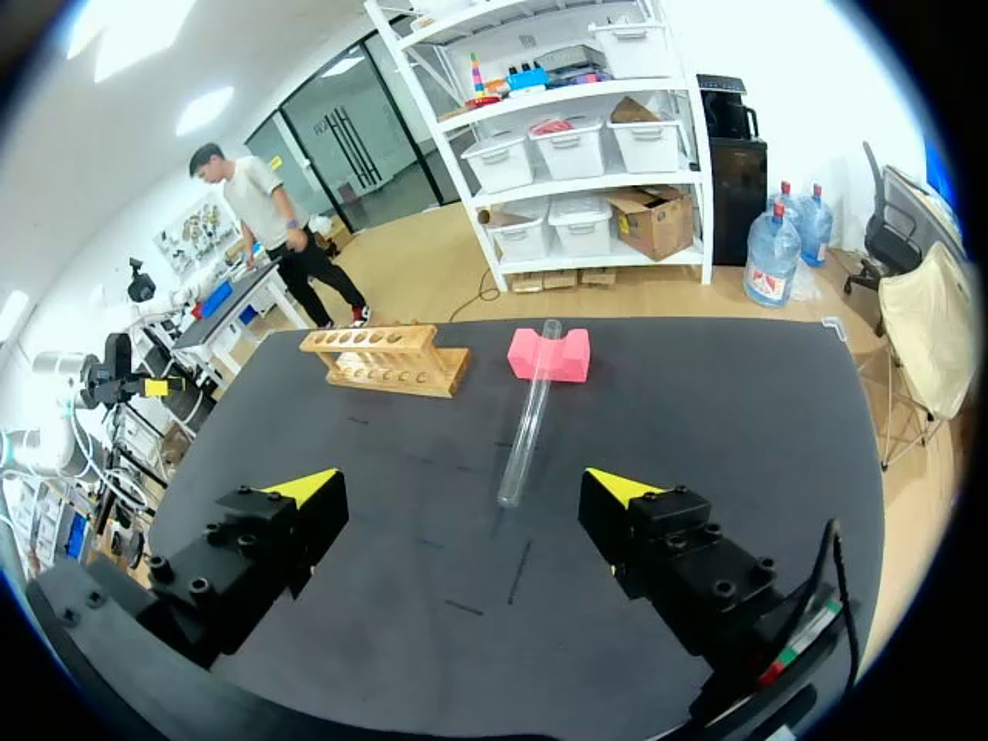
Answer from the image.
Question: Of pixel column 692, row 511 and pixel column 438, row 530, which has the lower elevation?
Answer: Pixel column 438, row 530.

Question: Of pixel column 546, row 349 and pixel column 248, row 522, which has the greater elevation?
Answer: Pixel column 248, row 522.

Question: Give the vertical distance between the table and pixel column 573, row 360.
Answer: Around 37 millimetres.

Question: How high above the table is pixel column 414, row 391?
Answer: Around 0 millimetres.

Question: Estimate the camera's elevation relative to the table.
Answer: Around 276 millimetres.

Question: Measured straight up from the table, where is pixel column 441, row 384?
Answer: Around 15 millimetres.

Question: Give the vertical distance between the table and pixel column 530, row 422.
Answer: Around 16 millimetres.

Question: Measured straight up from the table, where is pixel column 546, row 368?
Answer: Around 26 millimetres.

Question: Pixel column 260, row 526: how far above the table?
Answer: Around 229 millimetres.

